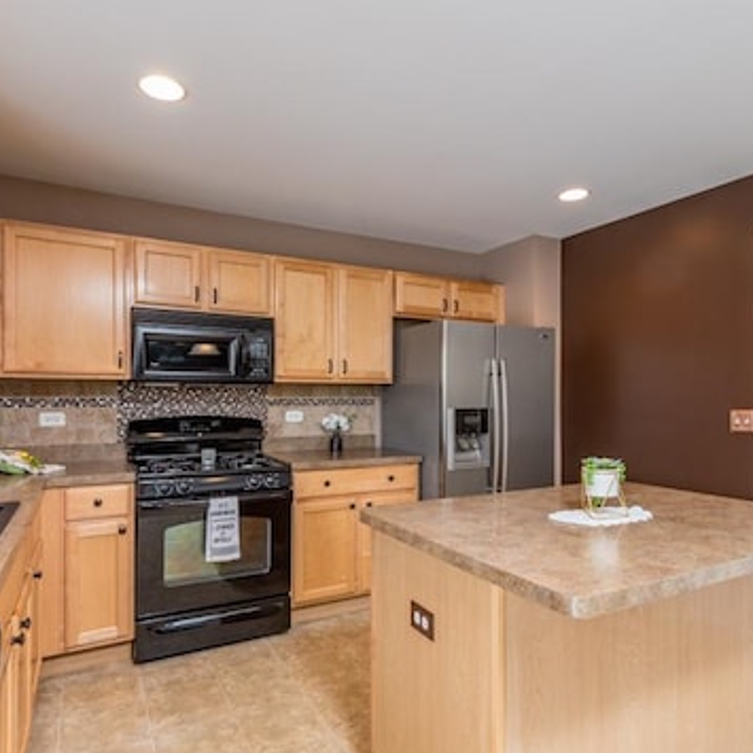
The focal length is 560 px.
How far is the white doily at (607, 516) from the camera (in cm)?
171.2
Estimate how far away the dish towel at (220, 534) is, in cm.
281.2
